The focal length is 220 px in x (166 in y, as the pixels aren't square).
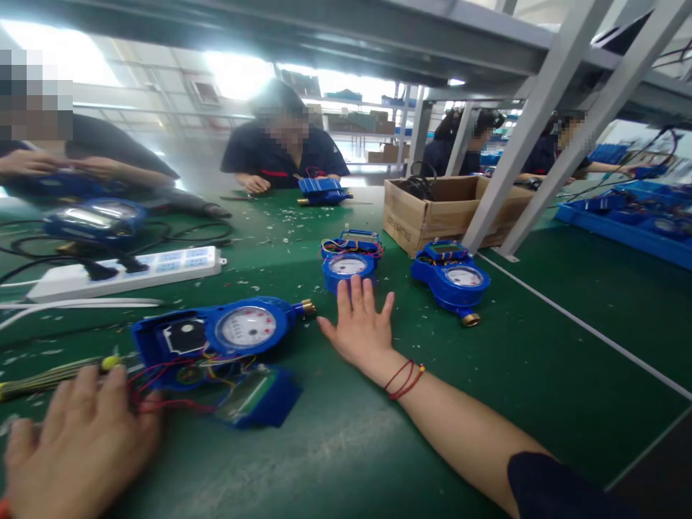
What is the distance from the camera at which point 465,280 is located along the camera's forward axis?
0.342 meters

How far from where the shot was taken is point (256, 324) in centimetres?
31.1

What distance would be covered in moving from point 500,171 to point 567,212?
665mm

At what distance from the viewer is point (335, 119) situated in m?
3.668

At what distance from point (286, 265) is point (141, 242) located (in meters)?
0.349

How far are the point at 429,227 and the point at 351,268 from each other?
208mm

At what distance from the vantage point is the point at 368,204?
903mm

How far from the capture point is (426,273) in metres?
0.378

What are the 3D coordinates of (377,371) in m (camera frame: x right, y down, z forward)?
(0.040, 0.181, 0.269)

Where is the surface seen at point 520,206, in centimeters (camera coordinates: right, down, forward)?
(43.4, -17.9, 47.7)

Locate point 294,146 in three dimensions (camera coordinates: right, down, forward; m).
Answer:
(-0.192, -0.590, 0.938)

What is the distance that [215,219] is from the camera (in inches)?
28.46

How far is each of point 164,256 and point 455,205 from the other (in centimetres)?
60.3

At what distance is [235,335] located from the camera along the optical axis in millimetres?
307

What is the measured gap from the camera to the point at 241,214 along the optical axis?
2.628 feet

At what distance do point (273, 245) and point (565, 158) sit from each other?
0.676 meters

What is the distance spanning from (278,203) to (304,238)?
13.11 inches

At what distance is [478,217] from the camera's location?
405 mm
